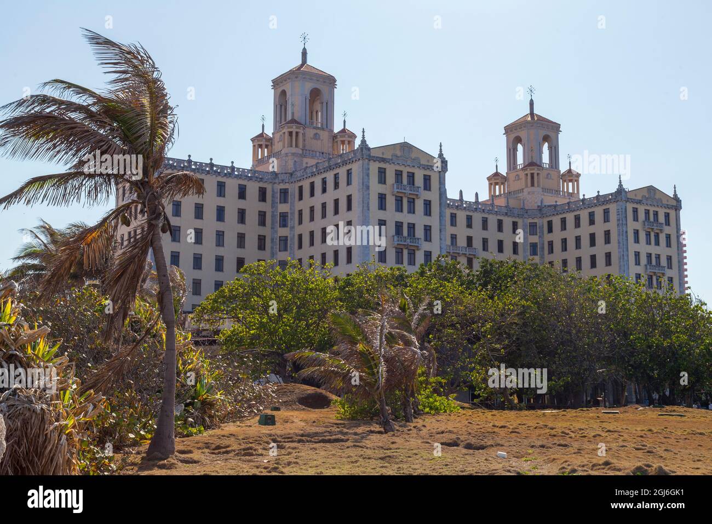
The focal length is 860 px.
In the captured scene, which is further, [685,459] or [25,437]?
[685,459]

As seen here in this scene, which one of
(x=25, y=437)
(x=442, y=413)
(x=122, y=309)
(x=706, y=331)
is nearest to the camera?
(x=25, y=437)

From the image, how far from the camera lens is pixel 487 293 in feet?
148

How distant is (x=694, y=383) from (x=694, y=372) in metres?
1.12

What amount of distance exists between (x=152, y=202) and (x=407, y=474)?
7454 millimetres

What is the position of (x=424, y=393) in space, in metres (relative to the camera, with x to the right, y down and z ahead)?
(2.42, 4.62, 30.39)

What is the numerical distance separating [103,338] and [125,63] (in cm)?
557

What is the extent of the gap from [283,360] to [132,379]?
1987 cm

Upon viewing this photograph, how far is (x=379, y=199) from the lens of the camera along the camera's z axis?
75375mm

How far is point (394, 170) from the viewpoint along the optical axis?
76.8 meters

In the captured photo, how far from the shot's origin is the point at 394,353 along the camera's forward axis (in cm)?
2391

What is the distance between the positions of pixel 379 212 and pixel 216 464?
5808 cm

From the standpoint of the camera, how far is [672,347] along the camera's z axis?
44031 millimetres

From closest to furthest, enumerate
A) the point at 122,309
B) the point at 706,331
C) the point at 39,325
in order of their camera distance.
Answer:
the point at 122,309 < the point at 39,325 < the point at 706,331

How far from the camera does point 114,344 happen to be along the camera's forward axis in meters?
22.9

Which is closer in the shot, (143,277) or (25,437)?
(25,437)

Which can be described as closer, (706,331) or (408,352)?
(408,352)

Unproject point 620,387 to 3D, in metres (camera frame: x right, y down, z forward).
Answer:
(15.47, 7.31, 50.34)

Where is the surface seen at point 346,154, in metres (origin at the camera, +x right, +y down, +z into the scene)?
(-0.81, -9.60, 76.88)

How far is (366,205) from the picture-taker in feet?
244

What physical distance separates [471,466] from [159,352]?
9685 millimetres

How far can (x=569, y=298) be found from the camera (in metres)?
43.5

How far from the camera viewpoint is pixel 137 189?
17.7 m
